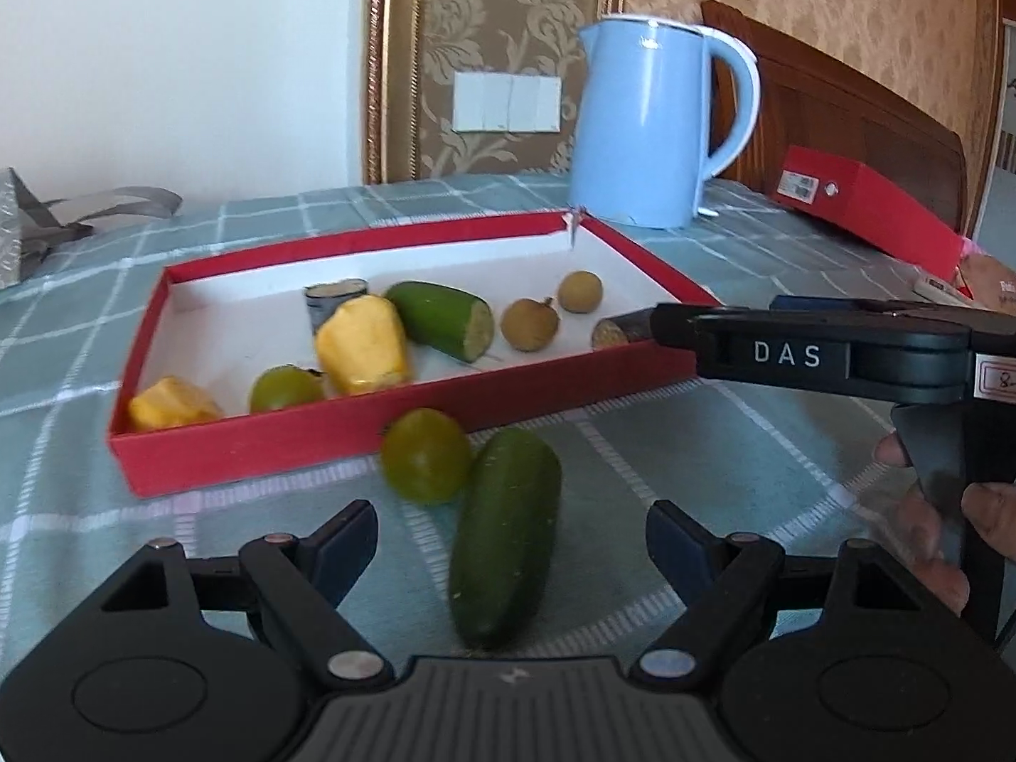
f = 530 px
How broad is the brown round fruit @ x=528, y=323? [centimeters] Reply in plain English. The true width of the brown round fruit @ x=528, y=323 is 3 cm.
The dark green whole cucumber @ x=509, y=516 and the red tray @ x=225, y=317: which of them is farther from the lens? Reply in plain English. Of the dark green whole cucumber @ x=509, y=516 and the red tray @ x=225, y=317, the more remote from the camera is the red tray.
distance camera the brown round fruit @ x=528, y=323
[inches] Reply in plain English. The brown round fruit @ x=528, y=323 appears at a camera distance of 11 in.
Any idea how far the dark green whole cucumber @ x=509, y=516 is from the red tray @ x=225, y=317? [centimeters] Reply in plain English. Measured point to point, the dark green whole cucumber @ x=509, y=516 and the red tray @ x=225, y=317 are 25 cm apart.
